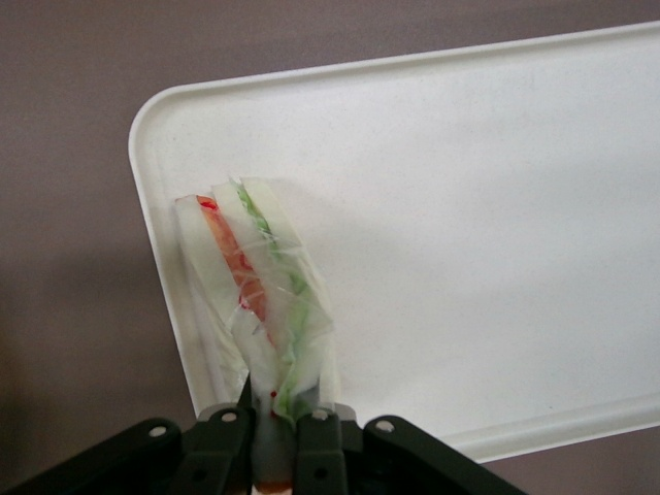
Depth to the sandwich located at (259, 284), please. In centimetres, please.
~15.9 centimetres
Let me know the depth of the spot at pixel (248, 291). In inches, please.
~6.2 inches
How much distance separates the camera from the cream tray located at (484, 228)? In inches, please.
~9.9 inches
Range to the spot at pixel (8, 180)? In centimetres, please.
~22.0 centimetres
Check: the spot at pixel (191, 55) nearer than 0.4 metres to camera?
Yes
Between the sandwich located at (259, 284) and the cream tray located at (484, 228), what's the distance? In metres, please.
~0.157 metres
